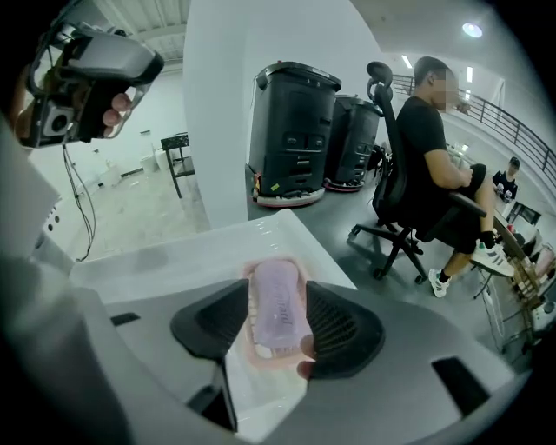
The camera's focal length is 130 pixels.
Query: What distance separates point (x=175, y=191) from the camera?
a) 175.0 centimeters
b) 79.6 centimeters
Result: a
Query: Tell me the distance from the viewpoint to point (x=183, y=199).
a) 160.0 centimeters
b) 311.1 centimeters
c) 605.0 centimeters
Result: a
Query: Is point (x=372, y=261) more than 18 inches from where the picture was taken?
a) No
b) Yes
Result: b
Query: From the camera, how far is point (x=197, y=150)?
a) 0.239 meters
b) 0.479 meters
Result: b
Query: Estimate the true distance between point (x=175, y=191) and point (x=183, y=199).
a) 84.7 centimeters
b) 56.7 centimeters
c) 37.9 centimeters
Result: c
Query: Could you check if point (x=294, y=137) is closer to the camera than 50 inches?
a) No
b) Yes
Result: b
